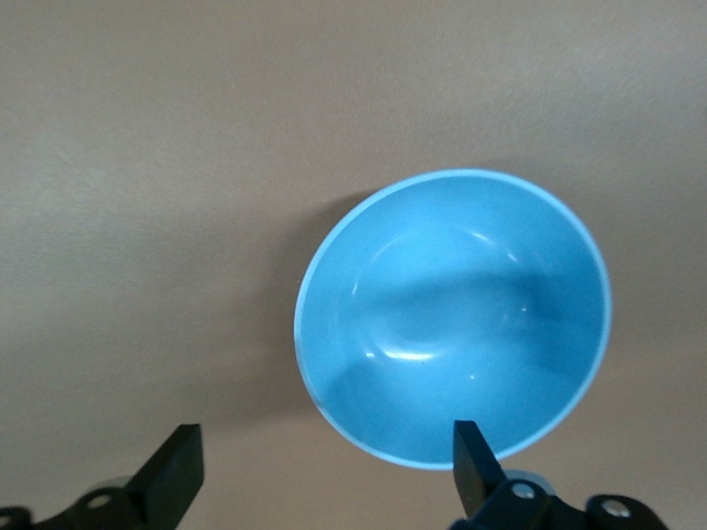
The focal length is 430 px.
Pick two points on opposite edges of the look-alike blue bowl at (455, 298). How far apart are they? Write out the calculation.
Actual size ≈ 13.3 cm
Opposite edges: (296, 349), (609, 286)
Size in pixels = sqrt((609 - 296)^2 + (349 - 286)^2) = 319 px
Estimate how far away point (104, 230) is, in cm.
21.7
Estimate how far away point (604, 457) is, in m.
0.263
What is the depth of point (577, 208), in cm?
22.7
